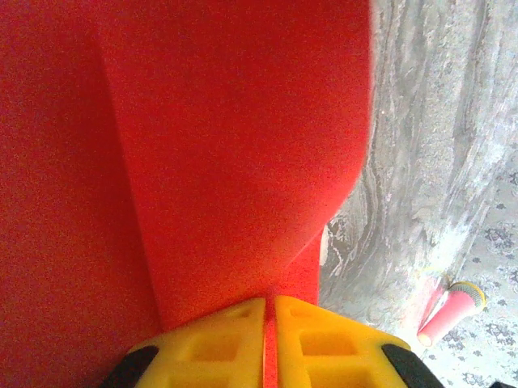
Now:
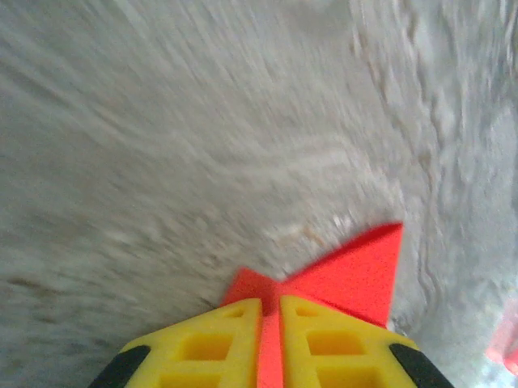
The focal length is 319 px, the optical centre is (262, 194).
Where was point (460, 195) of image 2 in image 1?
[418, 61]
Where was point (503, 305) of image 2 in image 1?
[427, 267]
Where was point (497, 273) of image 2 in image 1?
[429, 221]
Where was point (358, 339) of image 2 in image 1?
on the gripper
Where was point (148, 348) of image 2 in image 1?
on the gripper
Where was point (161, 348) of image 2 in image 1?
on the gripper
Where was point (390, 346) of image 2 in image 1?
on the gripper
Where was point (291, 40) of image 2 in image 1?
out of view
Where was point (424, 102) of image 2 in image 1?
out of view
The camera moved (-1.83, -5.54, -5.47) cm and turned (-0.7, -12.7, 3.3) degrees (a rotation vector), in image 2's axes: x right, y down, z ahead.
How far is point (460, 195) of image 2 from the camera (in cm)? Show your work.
In image 1: (418, 61)
Lens distortion: small
Corrected for the turn = (418, 61) rotated by (0.7, 12.7, -3.3) degrees = (509, 24)
Shift in y = 24 − 195 = -171 px
Pixels from centre = 24 − 194 = -170 px
Depth = (focal length × move down − pixels from centre × move ahead) ÷ shift = (319 × (-5.54) − (-170) × (-5.47)) ÷ (-171) = (-1767.26 − 929.9) ÷ (-171) = -2697.16 ÷ (-171) = 15.8 cm
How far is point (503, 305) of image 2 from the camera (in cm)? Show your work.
In image 1: (427, 267)
Lens distortion: small
Corrected for the turn = (427, 267) rotated by (0.7, 12.7, -3.3) degrees = (534, 261)
Shift in y = 261 − 305 = -44 px
Pixels from centre = 261 − 194 = 67 px
Depth = (focal length × move down − pixels from centre × move ahead) ÷ shift = (319 × (-5.54) − 67 × (-5.47)) ÷ (-44) = (-1767.26 − (-366.49)) ÷ (-44) = -1400.77 ÷ (-44) = 31.8 cm
